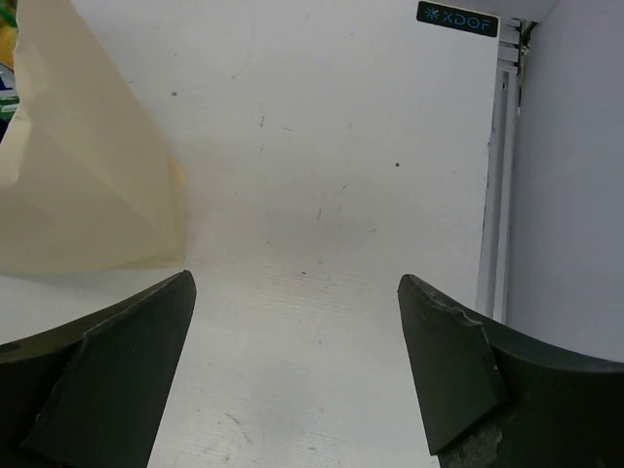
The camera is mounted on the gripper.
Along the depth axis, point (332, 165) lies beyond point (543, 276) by 6cm.
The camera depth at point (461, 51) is 50cm.
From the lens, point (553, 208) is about 40cm away.
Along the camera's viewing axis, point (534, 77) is 49cm out.
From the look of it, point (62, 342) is 8cm from the camera.
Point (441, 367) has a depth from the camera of 10cm.
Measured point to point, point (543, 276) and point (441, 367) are 35cm apart.
